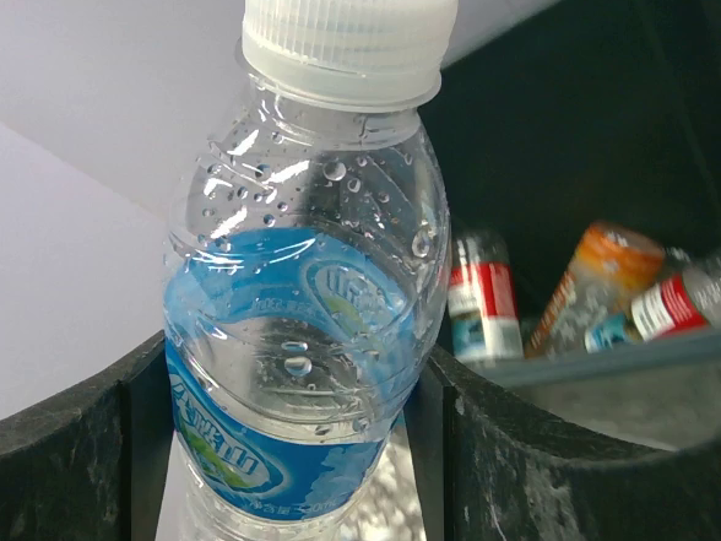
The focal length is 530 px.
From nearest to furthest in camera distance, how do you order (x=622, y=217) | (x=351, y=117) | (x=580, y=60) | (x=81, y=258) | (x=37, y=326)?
(x=351, y=117), (x=580, y=60), (x=622, y=217), (x=37, y=326), (x=81, y=258)

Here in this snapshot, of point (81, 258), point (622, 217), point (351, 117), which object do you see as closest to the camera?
point (351, 117)

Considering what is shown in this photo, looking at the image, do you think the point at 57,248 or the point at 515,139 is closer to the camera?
the point at 515,139

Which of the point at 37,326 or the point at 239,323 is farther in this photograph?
the point at 37,326

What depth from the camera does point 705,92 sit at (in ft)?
1.277

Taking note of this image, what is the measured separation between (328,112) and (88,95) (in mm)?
691

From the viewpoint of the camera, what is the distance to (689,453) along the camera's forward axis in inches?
1.67

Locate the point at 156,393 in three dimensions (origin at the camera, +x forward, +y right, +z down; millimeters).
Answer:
(117, -47, 28)

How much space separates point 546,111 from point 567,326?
19.1 cm

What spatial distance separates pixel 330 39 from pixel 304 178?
0.025 metres

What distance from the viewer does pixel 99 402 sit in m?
0.088

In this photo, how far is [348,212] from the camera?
0.103 meters

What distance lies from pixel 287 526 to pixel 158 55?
1.976 ft

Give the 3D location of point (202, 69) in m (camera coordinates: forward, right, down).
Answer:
(0.601, -0.183, -0.233)

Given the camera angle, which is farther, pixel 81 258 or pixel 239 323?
pixel 81 258

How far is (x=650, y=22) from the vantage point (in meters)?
0.365

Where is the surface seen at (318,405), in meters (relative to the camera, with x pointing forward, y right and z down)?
(0.106, -0.009, 0.027)

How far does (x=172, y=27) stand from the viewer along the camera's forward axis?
56.1 cm

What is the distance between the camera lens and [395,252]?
107 millimetres

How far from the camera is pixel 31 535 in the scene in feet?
0.211

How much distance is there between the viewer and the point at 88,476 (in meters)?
0.081

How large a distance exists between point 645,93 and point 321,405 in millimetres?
402
